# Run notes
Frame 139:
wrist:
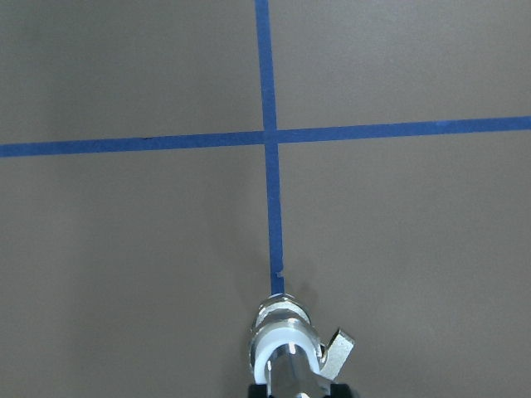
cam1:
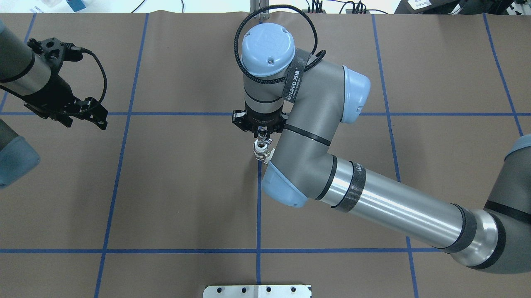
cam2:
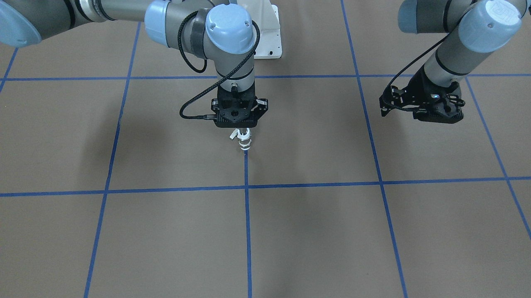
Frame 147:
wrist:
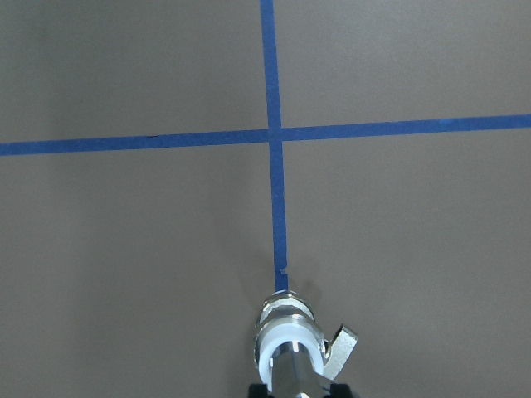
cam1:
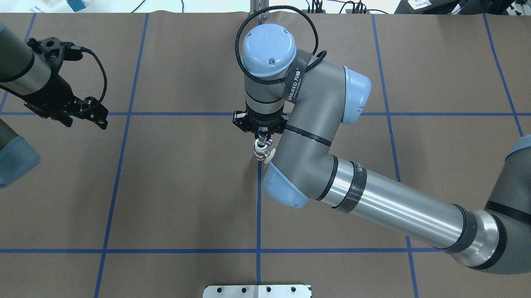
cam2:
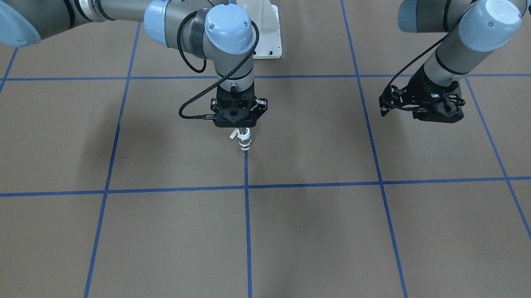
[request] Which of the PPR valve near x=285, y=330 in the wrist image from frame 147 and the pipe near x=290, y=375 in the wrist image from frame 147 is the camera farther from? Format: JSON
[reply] {"estimate": "PPR valve"}
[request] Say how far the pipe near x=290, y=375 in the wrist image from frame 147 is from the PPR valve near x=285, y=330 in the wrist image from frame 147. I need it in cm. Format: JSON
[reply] {"estimate_cm": 3.7}
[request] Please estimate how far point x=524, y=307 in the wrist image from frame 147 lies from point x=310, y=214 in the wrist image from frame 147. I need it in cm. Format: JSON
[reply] {"estimate_cm": 17.2}
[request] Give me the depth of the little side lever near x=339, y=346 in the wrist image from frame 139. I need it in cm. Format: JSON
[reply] {"estimate_cm": 22.6}
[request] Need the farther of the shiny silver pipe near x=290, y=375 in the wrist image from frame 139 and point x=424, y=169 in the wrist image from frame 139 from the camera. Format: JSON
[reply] {"estimate": "point x=424, y=169 in the wrist image from frame 139"}
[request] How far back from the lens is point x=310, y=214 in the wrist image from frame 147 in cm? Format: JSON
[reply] {"estimate_cm": 28.8}
